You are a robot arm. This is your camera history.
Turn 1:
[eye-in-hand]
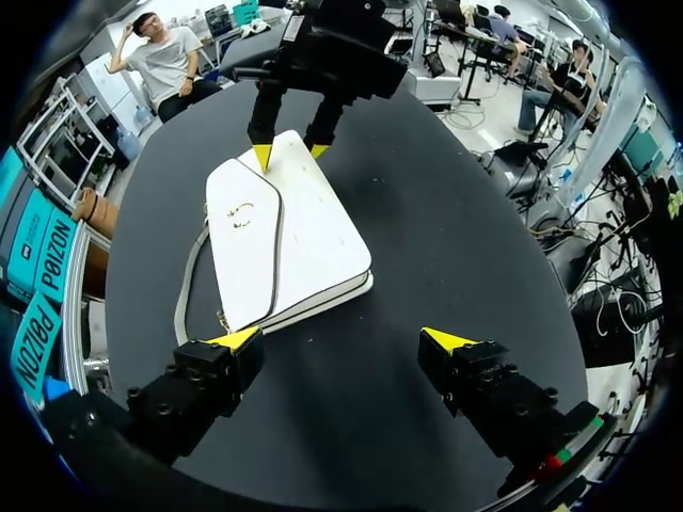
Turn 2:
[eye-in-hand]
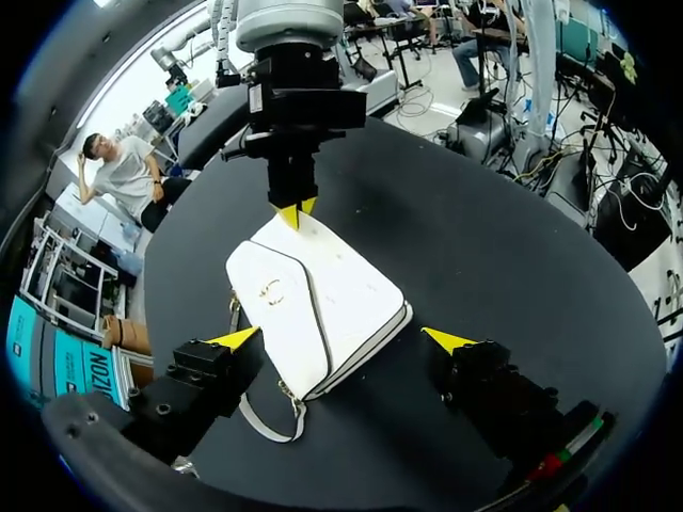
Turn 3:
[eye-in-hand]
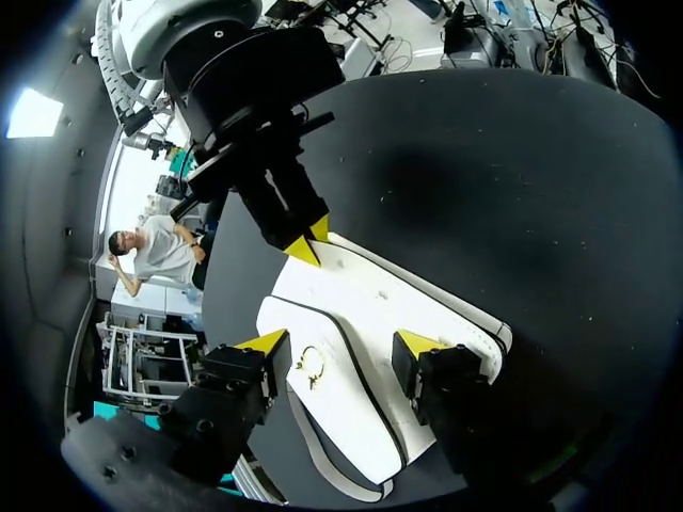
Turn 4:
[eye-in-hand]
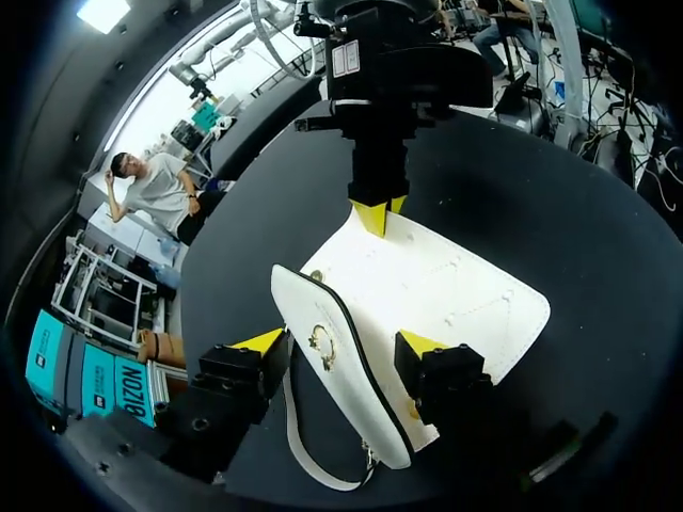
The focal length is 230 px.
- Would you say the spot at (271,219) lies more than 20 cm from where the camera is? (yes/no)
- yes
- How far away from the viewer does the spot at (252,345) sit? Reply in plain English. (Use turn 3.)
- 10.0 cm from the camera.
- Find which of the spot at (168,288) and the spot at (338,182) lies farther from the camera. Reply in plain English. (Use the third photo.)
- The spot at (168,288), I'd say.
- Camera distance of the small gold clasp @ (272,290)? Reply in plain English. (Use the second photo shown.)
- About 22.0 cm from the camera.
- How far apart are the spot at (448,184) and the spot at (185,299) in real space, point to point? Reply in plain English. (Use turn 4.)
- Approximately 62.5 cm.
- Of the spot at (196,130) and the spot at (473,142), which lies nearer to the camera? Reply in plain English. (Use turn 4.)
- The spot at (473,142).
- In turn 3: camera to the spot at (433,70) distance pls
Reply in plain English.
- The spot at (433,70) sits about 16.8 cm away.
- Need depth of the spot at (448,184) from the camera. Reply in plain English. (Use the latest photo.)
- Its depth is about 22.1 cm.
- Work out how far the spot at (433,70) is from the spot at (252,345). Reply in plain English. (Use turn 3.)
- About 29.0 cm apart.
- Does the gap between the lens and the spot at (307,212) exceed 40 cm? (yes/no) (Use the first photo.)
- no
